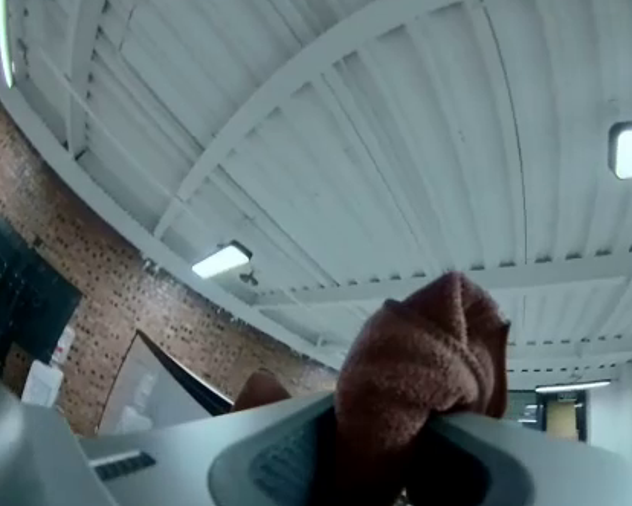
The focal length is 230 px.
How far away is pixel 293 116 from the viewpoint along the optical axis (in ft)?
3.924

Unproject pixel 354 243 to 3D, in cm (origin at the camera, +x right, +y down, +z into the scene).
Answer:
(30.4, -7.6, 181.8)

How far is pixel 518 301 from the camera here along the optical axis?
4.994 feet

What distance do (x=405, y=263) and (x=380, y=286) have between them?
38.3 cm

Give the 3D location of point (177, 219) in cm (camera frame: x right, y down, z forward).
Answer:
(-158.6, -39.9, 258.6)

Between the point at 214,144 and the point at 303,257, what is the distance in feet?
4.031

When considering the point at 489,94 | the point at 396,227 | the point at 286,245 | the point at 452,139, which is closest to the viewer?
the point at 489,94

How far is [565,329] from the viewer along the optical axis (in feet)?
4.861

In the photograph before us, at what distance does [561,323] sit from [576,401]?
98.09 inches

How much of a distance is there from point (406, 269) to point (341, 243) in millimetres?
595

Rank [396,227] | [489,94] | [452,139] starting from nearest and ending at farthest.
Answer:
[489,94] → [452,139] → [396,227]

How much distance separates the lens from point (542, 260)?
3.681 ft

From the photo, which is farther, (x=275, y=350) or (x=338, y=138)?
(x=275, y=350)

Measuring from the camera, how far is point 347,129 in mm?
1131

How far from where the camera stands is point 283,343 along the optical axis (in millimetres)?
3762

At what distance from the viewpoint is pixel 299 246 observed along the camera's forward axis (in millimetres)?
2130

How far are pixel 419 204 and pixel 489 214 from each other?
0.437 m

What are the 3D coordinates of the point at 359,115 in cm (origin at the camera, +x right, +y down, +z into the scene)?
(18.4, -67.9, 105.0)

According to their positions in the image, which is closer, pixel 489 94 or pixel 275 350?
pixel 489 94

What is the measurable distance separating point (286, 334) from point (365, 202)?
302.0cm

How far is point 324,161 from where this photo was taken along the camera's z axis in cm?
134.3

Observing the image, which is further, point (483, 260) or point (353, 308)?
point (353, 308)

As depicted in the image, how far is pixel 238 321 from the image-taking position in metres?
3.332
